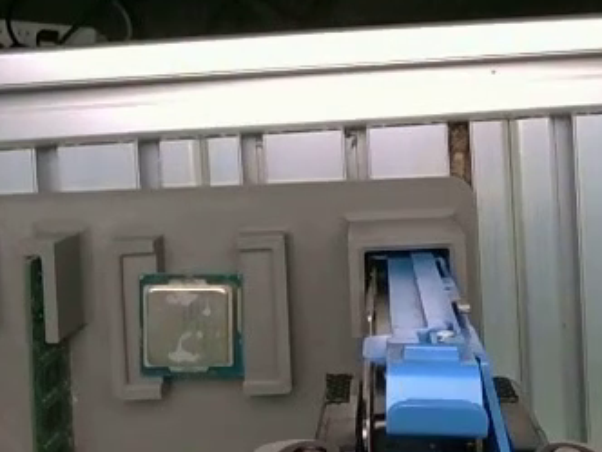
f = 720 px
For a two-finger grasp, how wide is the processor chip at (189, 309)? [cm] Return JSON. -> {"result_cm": 3.5}
